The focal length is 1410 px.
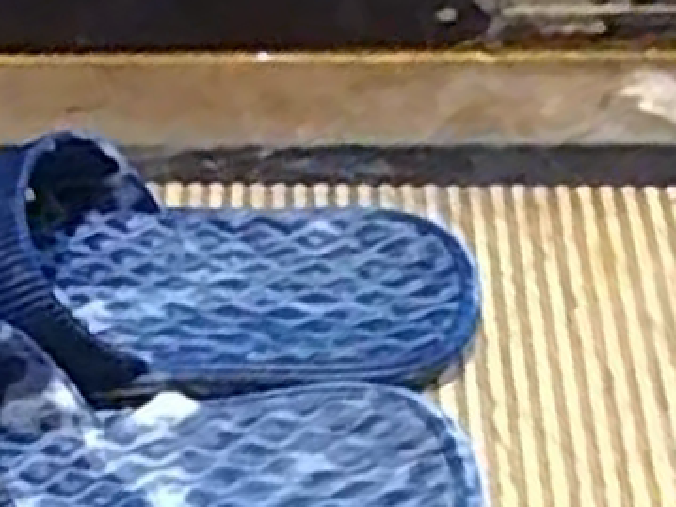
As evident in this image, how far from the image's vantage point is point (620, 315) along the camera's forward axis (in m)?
0.543

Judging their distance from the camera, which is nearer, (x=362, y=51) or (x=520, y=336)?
(x=520, y=336)

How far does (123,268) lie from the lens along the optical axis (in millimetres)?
537

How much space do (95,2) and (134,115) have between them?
0.198ft

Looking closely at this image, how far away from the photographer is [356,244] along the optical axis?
0.545 metres

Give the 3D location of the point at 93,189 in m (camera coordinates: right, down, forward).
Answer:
(-0.095, -0.025, 0.547)

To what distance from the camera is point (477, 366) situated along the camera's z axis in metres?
0.520

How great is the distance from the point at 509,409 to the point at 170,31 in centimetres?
26.7

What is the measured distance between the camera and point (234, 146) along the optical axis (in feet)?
2.069

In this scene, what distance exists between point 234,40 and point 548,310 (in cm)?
21.9

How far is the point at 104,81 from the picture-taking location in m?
0.662

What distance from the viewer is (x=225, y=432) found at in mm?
478

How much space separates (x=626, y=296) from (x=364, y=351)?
108mm

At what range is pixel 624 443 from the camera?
1.644ft

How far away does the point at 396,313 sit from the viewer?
1.716ft

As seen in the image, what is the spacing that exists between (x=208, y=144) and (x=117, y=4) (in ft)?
0.277

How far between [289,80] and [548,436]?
23.9 cm

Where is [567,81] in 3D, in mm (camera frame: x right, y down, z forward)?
(101, -76, 665)

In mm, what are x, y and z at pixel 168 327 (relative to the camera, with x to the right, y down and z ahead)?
(-62, 27, 515)
